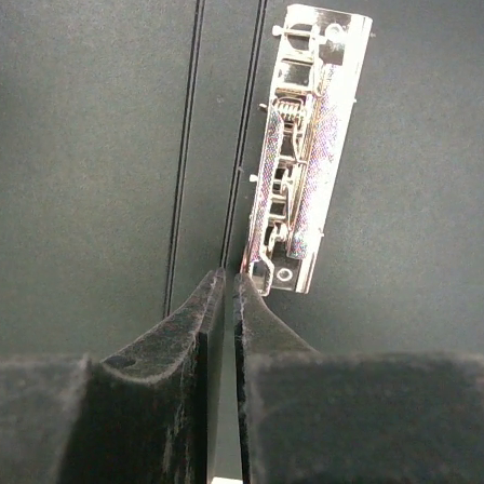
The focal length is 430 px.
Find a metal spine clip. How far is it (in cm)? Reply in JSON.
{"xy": [323, 41], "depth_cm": 13.7}
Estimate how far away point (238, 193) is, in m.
0.15
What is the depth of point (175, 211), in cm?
15.5
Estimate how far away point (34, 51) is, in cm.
13.7
